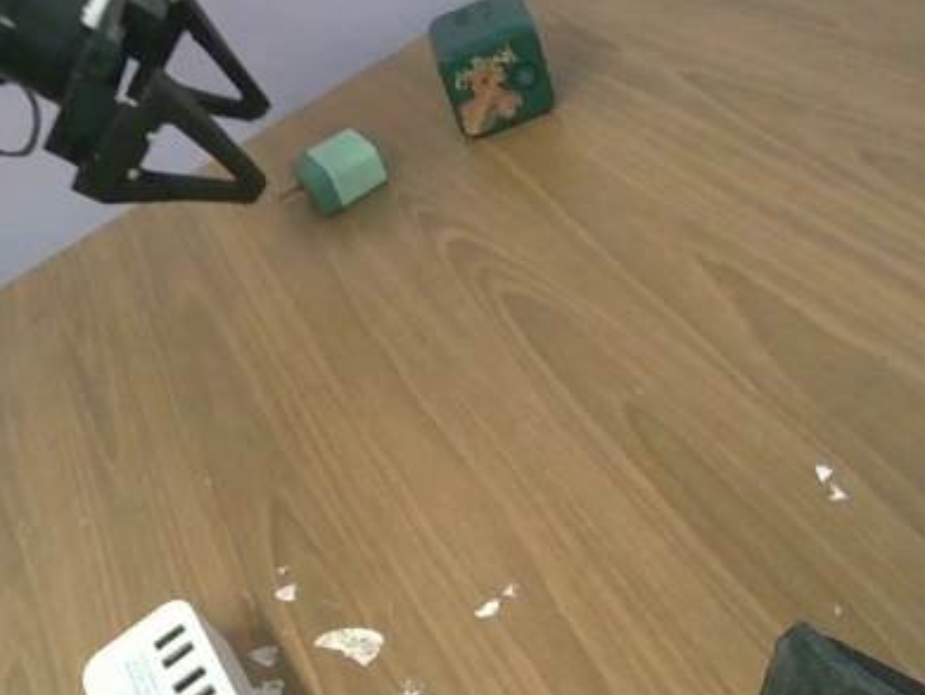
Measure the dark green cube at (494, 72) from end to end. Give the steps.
Real size ≈ 7.0 cm
Endpoints: (472, 4), (512, 124)
Size in the image = sqrt((512 - 472)^2 + (124 - 4)^2) = 126 px
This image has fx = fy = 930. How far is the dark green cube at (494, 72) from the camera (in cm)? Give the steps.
Depth = focal length * real size / size in the image = 930 * 7.0 / 126 = 51.7 cm
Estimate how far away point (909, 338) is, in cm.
33.8
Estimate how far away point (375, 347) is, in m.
0.453
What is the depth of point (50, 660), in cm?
39.5
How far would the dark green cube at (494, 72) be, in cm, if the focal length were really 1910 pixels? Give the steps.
Depth = focal length * real size / size in the image = 1910 * 7.0 / 126 = 106.1 cm
